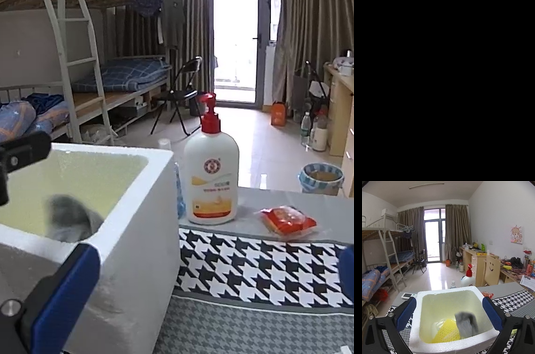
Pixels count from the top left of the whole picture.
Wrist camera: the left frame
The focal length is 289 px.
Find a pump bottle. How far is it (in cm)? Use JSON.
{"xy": [211, 182], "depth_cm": 39.9}
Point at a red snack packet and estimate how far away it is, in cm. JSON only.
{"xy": [289, 220], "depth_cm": 40.6}
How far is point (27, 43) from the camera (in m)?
2.231
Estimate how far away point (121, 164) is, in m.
0.289
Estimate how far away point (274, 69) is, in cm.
338.9
